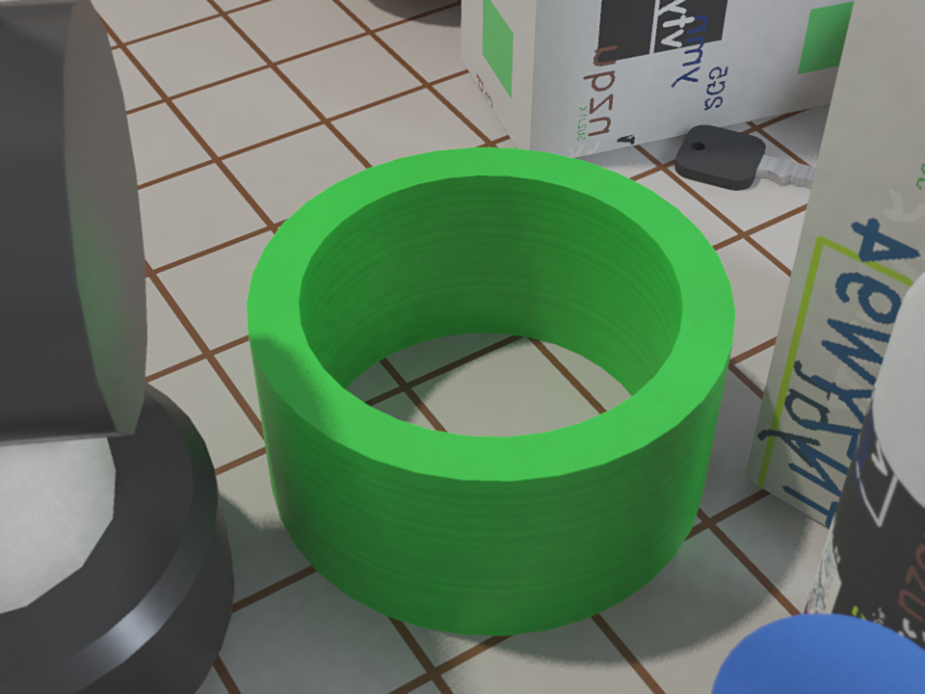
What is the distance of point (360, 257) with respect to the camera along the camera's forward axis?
11.74 inches

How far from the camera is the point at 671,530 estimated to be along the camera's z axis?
274 mm

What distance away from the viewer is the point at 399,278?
0.311 metres

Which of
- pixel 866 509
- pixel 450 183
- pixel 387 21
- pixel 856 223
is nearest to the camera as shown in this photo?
pixel 866 509

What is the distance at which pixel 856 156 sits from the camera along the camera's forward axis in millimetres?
232

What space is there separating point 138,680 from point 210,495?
0.118 ft

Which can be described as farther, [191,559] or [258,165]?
[258,165]

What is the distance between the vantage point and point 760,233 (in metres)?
0.358

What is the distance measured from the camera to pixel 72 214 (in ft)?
0.578

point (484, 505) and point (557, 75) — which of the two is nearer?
point (484, 505)

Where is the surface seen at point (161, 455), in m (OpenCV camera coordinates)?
(-0.057, 0.020, 0.257)

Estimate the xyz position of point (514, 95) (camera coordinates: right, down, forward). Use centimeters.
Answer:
(1.4, -6.9, 37.5)

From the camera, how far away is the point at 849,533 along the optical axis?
0.667 ft

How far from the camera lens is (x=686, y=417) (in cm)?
24.8

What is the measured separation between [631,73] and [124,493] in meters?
0.187

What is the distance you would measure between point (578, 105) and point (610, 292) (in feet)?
0.267

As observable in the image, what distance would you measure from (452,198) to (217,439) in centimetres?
7.6
